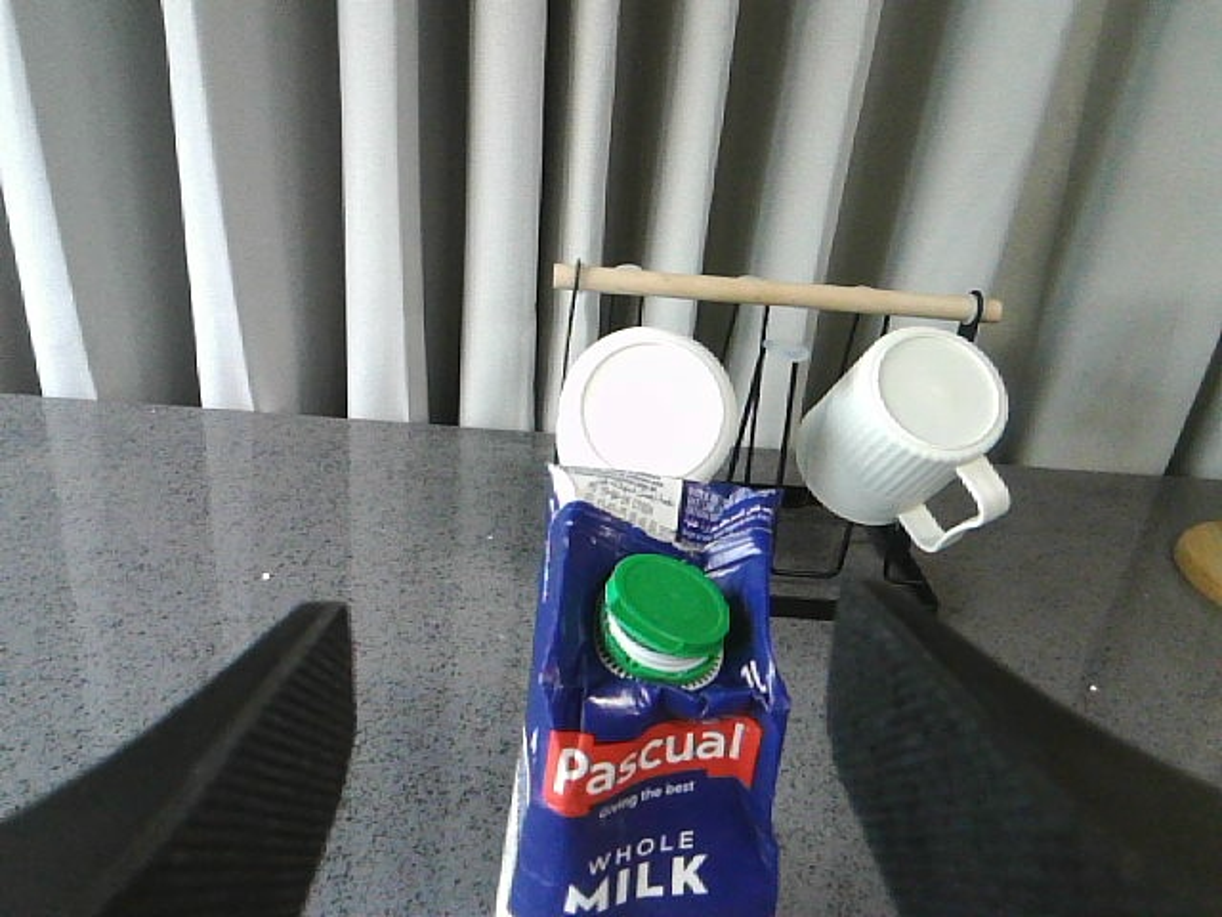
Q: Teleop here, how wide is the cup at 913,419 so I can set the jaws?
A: Approx. 98 millimeters.
